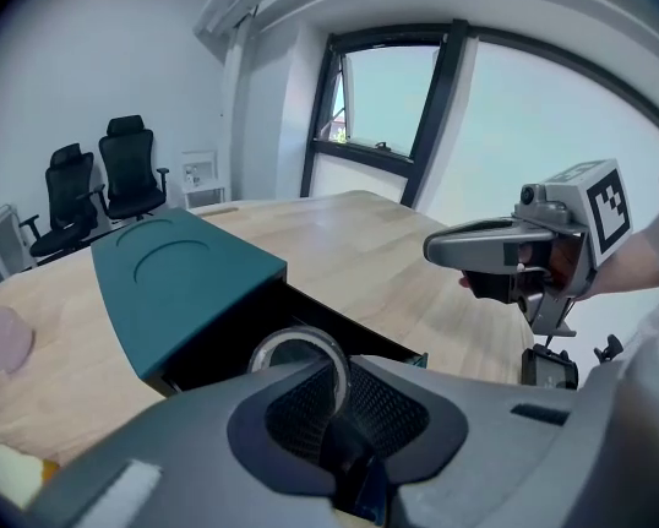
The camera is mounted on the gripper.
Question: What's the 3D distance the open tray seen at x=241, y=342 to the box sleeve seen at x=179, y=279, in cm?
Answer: ~8.0 centimeters

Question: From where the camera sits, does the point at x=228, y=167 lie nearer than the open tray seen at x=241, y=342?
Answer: No.

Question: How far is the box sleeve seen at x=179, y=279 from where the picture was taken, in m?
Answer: 0.140 meters or so.

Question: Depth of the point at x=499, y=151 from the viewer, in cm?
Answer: It's 62.6 centimeters away.

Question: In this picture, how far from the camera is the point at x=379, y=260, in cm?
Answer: Roughly 35.3 centimeters.

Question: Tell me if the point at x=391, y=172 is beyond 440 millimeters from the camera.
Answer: Yes.

